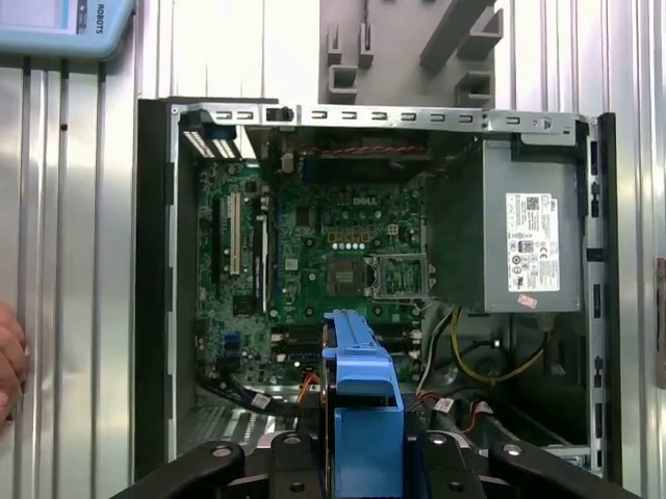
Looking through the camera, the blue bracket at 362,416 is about 126 millimetres away.
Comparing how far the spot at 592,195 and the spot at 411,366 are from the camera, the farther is the spot at 411,366.
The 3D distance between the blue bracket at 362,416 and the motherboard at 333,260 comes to 328 millimetres.
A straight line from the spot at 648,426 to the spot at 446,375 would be 266 millimetres long.
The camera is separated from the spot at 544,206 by 326 millimetres.
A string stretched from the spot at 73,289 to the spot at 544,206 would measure 476 millimetres.
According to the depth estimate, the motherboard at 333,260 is 452 millimetres from the camera.
